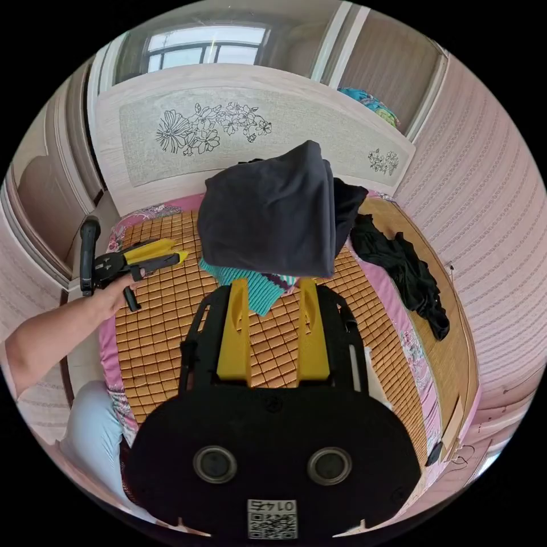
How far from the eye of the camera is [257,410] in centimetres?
4.2
